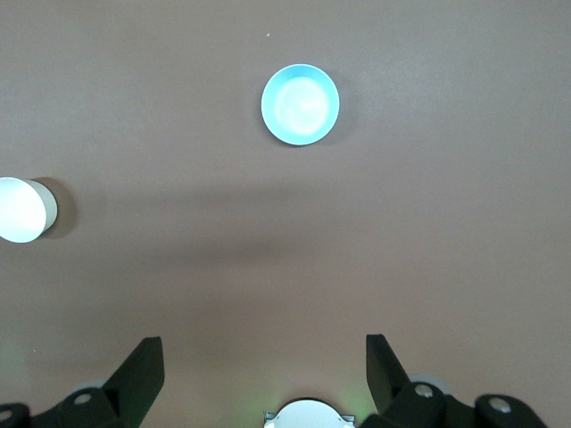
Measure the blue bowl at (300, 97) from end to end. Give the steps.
Real size ≈ 12.4 cm
Endpoints: (300, 64), (300, 144)
Size in pixels = 144 - 64 = 80 px
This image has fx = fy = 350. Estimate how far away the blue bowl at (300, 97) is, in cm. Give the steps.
Depth = focal length · real size / size in pixels = 350 · 12.4 / 80 = 54.2 cm
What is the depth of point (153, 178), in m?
0.618
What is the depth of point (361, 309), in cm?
63.8
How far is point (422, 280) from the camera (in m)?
0.615
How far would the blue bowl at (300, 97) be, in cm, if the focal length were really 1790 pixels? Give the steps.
Depth = focal length · real size / size in pixels = 1790 · 12.4 / 80 = 277.4 cm
